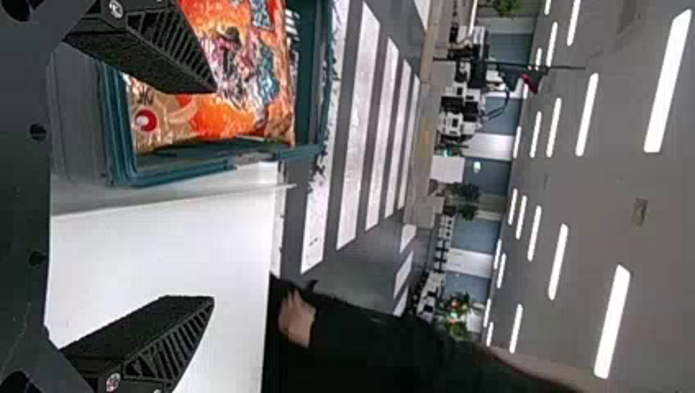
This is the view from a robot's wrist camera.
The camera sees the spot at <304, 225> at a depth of 2.64 m.
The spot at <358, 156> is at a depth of 3.58 m.
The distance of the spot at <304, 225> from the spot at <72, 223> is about 2.31 m.
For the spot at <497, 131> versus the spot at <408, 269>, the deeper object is the spot at <497, 131>.
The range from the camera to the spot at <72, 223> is 0.34 m.
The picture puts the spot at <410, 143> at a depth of 6.24 m.
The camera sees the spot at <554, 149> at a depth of 7.45 m.
